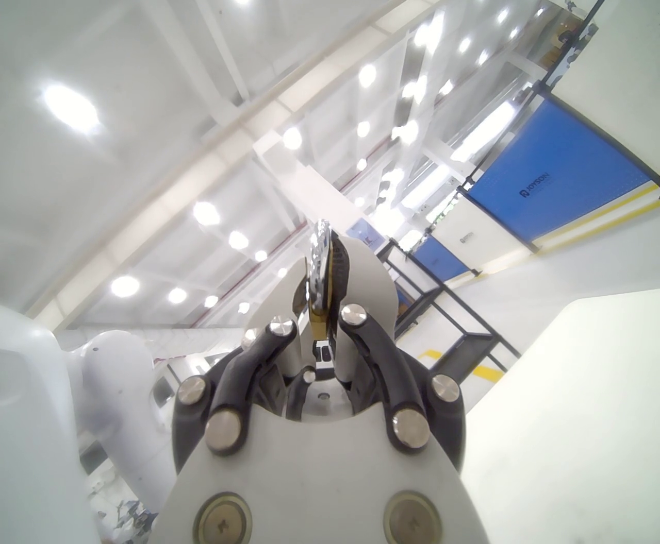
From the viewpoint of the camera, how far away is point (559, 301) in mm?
1691

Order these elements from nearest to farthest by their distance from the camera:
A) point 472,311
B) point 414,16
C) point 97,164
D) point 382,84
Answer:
1. point 472,311
2. point 97,164
3. point 414,16
4. point 382,84

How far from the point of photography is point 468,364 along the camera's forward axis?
3.670 feet

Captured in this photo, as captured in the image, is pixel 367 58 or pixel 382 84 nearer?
pixel 367 58

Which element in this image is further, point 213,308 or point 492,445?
point 213,308

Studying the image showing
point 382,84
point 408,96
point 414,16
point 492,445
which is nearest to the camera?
point 492,445

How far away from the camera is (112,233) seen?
325.3 centimetres

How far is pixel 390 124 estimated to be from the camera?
17.913 feet

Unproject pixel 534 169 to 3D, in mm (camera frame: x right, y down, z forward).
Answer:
(1789, -777, 2071)

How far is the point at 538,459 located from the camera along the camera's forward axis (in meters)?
0.322

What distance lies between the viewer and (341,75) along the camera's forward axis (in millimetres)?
3416

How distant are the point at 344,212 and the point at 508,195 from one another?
1.933 meters

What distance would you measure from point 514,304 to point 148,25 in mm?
4411

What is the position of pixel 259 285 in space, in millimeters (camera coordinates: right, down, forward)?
(-1692, 639, 6089)

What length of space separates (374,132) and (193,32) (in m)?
3.702

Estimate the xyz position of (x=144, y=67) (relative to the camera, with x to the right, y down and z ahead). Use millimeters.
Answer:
(-1943, -2021, 2448)

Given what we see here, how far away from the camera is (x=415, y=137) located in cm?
548.9

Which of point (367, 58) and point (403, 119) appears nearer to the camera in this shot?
point (367, 58)

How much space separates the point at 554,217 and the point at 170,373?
20.489 ft

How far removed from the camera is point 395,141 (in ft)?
18.632

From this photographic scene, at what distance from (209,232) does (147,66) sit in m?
2.393

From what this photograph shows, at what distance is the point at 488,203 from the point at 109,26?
417.0 cm

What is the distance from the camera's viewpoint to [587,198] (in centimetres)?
189.9
